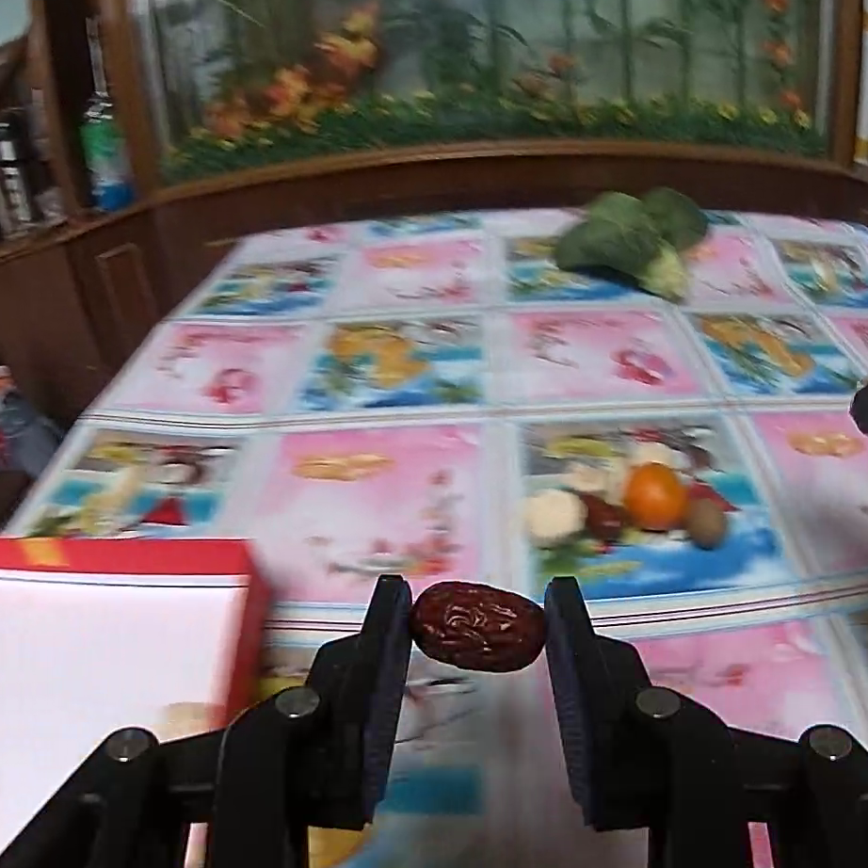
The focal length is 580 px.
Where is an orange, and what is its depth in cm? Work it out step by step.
Pixel: (653, 490)
Opposite edges: (648, 530), (661, 464)
Size in pixels = sqrt((661 - 648)^2 + (530 - 464)^2) = 67 px
Real size ≈ 3.2 cm
Depth = focal length * real size / size in pixels = 580 * 3.2 / 67 = 27.7 cm
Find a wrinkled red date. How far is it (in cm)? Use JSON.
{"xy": [475, 627], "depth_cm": 11.3}
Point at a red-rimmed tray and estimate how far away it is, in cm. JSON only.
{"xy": [41, 649], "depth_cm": 20.2}
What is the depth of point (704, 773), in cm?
6.2
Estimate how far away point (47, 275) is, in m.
1.132
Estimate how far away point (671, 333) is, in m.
0.424
